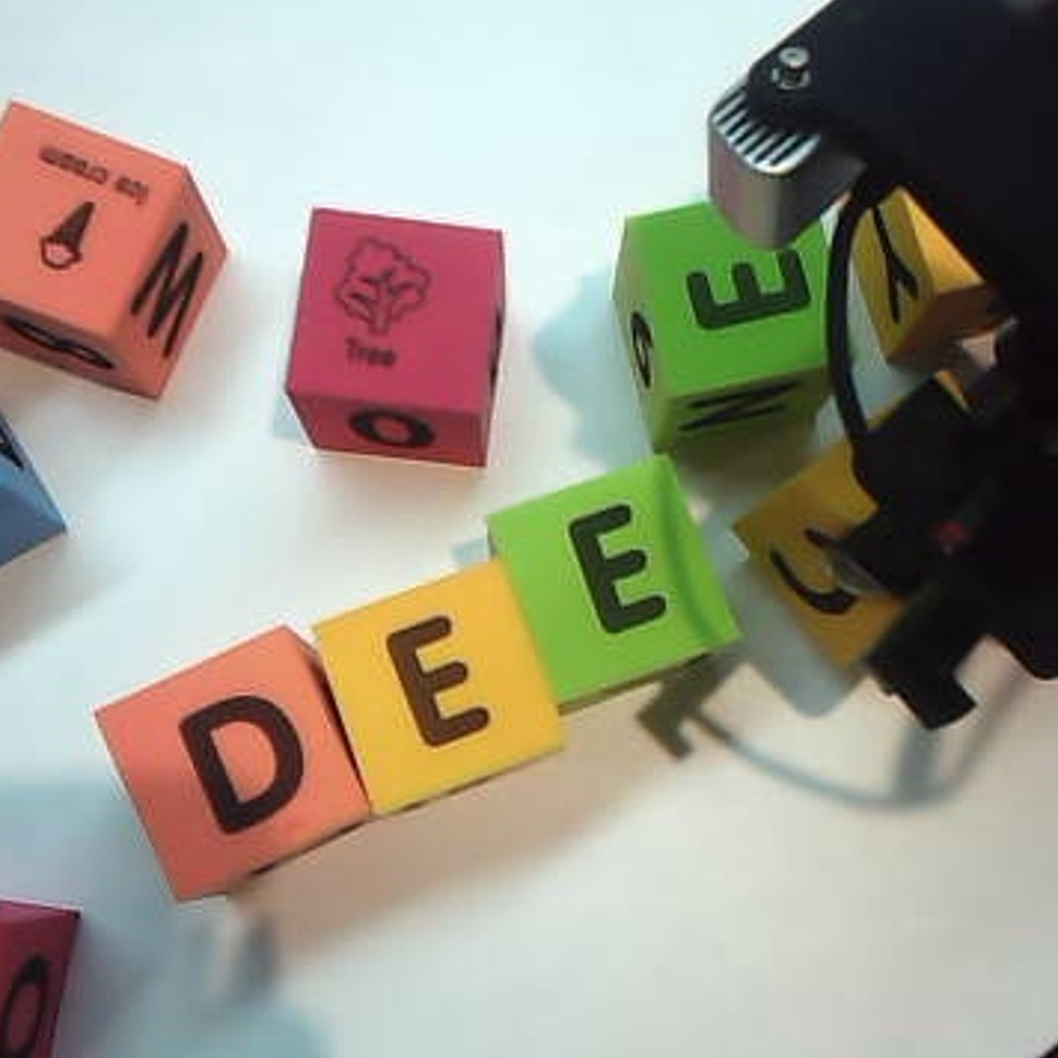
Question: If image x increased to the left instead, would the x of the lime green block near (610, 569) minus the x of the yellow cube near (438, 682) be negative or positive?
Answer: negative

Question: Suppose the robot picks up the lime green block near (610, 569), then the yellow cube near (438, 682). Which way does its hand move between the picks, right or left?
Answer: left

